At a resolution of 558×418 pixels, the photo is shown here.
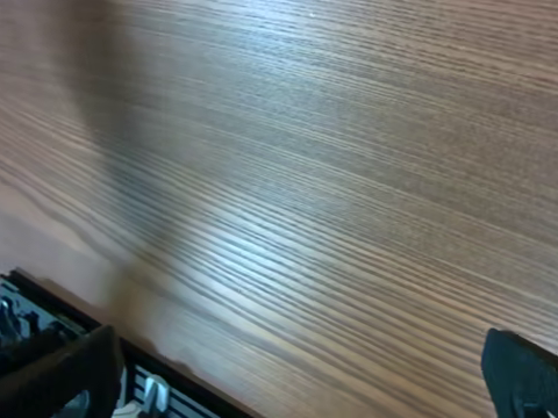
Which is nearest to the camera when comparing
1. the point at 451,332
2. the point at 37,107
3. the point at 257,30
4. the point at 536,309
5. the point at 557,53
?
the point at 557,53

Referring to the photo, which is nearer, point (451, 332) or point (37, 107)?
point (451, 332)

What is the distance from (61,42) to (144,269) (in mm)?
239

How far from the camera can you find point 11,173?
0.48 metres

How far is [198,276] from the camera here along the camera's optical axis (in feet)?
1.21

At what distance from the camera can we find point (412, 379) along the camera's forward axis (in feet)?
0.93

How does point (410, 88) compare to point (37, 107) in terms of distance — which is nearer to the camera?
point (410, 88)

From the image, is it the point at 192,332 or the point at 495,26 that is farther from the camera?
the point at 192,332

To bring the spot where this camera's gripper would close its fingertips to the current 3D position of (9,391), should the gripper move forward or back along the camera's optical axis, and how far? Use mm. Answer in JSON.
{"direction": "back", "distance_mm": 29}

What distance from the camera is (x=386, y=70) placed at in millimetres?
241

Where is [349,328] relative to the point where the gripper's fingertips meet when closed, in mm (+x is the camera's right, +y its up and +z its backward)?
(49, -62, -206)

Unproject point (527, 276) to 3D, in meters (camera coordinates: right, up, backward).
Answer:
(0.159, -0.044, -0.227)

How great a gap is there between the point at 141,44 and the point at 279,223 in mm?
198

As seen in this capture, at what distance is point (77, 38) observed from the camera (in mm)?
373

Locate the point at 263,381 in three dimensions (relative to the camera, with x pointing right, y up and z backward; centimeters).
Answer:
(-1.4, -16.5, -36.1)

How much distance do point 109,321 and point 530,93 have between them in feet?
1.54

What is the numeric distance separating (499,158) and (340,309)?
0.532 ft

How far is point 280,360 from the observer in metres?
0.34

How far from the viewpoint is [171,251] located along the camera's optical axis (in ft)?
1.24

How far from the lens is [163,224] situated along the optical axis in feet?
1.23

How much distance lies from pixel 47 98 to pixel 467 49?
0.41m

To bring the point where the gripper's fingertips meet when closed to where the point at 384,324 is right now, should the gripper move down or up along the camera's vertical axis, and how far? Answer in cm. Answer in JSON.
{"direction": "down", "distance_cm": 5.5}

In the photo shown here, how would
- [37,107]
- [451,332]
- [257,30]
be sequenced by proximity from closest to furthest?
[451,332] < [257,30] < [37,107]

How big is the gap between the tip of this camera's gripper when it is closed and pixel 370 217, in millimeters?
187

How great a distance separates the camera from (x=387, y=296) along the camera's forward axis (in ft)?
0.91

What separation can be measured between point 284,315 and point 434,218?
15.5cm

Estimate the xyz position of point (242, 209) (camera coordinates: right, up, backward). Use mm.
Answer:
(-30, -1, -325)
